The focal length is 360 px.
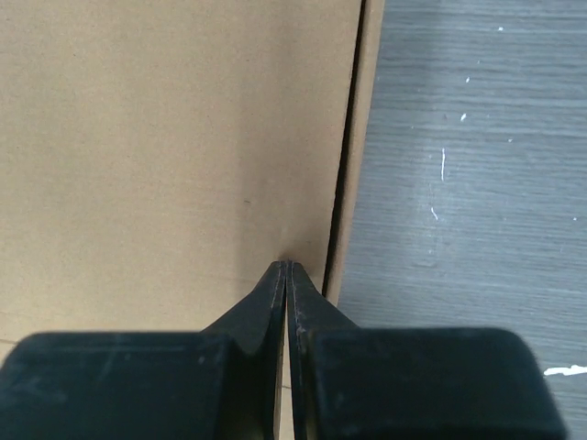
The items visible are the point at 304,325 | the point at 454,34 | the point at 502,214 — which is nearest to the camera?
the point at 304,325

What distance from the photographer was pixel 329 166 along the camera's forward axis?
0.495 feet

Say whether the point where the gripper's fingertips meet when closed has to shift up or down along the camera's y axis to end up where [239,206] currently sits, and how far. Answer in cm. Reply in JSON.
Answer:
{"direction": "up", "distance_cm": 2.6}

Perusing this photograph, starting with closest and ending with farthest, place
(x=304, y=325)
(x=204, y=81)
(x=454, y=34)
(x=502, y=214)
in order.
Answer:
1. (x=304, y=325)
2. (x=204, y=81)
3. (x=454, y=34)
4. (x=502, y=214)

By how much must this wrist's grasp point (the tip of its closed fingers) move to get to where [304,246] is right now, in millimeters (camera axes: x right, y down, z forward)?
(9, -8, 11)

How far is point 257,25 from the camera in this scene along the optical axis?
142 millimetres

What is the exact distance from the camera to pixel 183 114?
154 millimetres

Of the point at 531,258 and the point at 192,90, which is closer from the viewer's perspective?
the point at 192,90

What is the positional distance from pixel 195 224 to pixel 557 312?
20.6 centimetres

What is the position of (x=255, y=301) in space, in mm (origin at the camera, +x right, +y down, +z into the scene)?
(-9, 21, 100)

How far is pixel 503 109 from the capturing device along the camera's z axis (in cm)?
17.7

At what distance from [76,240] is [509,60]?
22.6 centimetres

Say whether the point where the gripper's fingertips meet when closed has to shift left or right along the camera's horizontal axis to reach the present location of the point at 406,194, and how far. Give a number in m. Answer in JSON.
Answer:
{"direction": "right", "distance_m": 0.066}

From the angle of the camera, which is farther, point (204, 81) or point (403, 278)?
point (403, 278)

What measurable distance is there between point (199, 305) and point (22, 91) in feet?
0.414

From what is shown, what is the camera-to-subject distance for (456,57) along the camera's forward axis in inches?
6.79

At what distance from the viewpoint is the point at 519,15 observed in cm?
16.4

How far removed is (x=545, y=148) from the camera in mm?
179

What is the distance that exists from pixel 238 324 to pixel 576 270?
20.3cm

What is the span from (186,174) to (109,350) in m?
0.134

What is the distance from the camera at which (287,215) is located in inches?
6.25

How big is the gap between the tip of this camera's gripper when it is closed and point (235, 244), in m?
0.028

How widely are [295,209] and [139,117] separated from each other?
0.079 metres

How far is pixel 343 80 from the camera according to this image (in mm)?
142

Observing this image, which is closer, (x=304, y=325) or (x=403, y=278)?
(x=304, y=325)

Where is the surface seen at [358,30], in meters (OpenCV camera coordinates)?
(0.027, -0.076, 0.140)

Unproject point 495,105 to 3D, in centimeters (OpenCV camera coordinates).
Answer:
(10.2, -5.9, 17.6)
